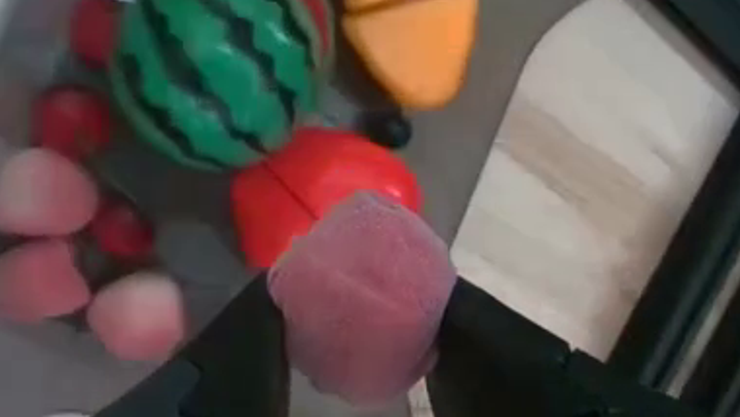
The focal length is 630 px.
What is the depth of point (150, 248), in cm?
21.4
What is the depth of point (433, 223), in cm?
26.0
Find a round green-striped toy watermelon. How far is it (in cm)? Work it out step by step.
Location: (217, 65)
Opposite edges: (119, 43), (317, 83)
Size in the image = √((317 − 119)² + (83 − 43)²) = 202 px
Real size ≈ 5.5 cm
Distance from the camera = focal length × real size / size in the image = 630 × 5.5 / 202 = 17.2 cm
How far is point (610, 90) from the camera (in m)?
0.280
